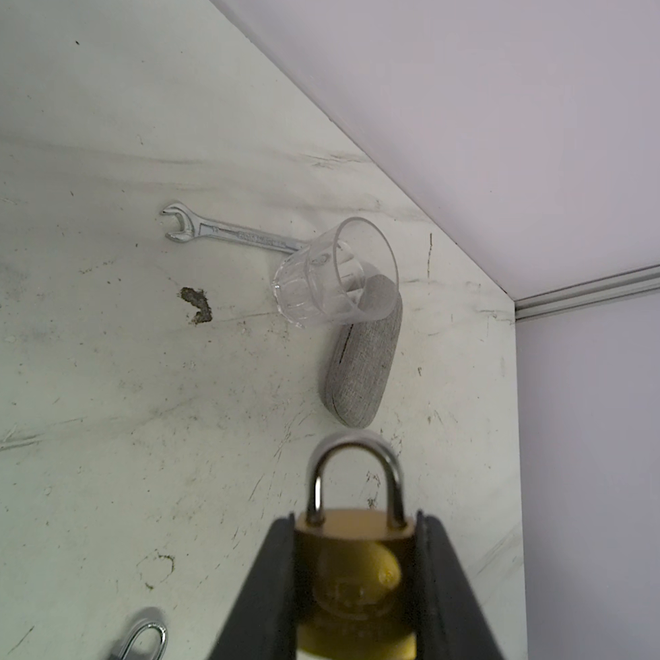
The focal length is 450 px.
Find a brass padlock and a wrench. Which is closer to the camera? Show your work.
Brass padlock: at (353, 571), depth ≈ 7.5 cm
Wrench: at (196, 225), depth ≈ 36.7 cm
Depths: 7.5 < 36.7
Closer to the camera: brass padlock
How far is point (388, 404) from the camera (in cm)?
50.5
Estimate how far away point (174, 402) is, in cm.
32.5
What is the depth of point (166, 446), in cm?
31.4
